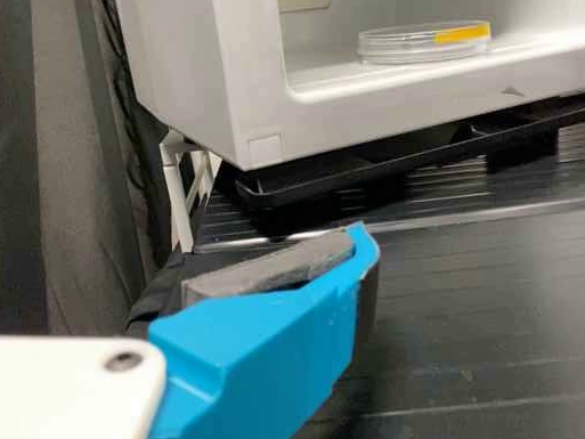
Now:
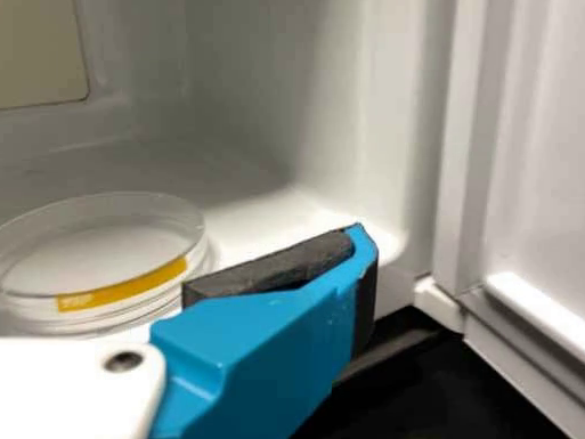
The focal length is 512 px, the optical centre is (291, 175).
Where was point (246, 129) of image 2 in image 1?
[457, 9]
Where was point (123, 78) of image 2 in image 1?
out of view
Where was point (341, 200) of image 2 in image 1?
[555, 23]
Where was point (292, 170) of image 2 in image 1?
[505, 22]
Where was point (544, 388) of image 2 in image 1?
out of view
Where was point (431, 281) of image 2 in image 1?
out of view
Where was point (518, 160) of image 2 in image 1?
out of view
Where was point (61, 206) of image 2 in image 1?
[372, 36]
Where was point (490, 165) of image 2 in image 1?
out of view
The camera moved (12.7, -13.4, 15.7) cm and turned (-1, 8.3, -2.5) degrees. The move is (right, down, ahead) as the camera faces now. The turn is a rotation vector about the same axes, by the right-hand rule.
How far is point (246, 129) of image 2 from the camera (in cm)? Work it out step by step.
Same point in image 1: (457, 9)
Lens distortion: small
Corrected for the turn = (457, 9) rotated by (1, -8.3, 2.5) degrees = (386, 11)
Disparity in x = 386 − 246 = 140 px
Pixels from centre = 386 − 291 = 95 px
Depth = (focal length × move right − pixels from centre × move ahead) ÷ disparity = (512 × 12.7 − 95 × 15.7) ÷ 140 = (6502.4 − 1491.5) ÷ 140 = 5010.9 ÷ 140 = 35.8 cm
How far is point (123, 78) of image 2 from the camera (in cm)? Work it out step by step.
Same point in image 1: out of view, so can't triangulate
Estimated depth ≈ 41.4 cm
